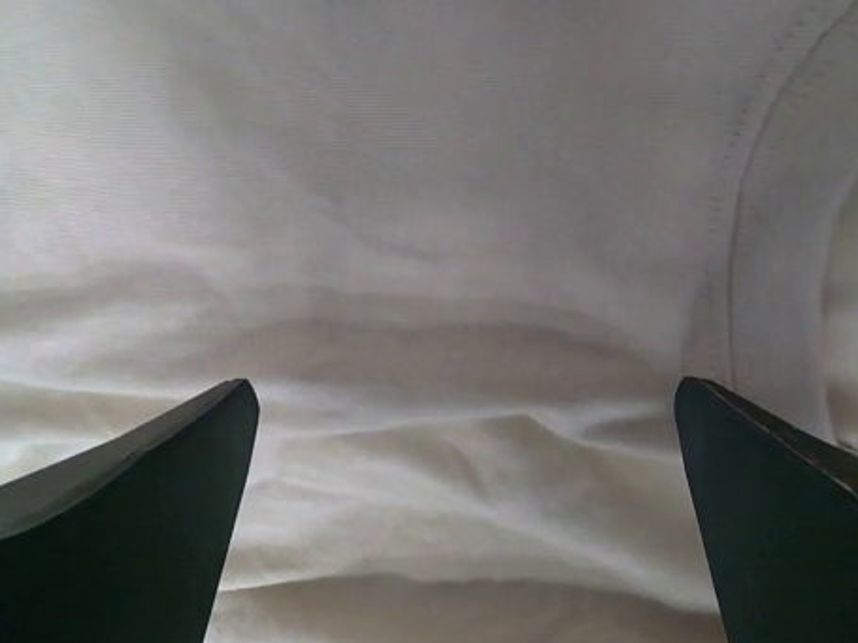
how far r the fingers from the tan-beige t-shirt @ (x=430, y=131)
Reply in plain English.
From the end effector fingertips to the tan-beige t-shirt @ (x=430, y=131) it is 53 mm.
